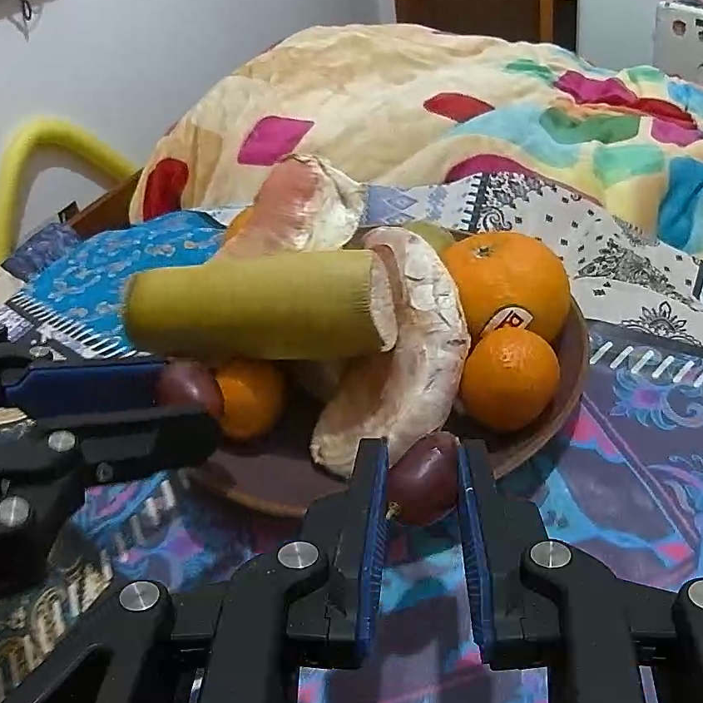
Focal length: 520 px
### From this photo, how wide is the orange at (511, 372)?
about 3.2 centimeters

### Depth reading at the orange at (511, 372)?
about 17.0 centimeters

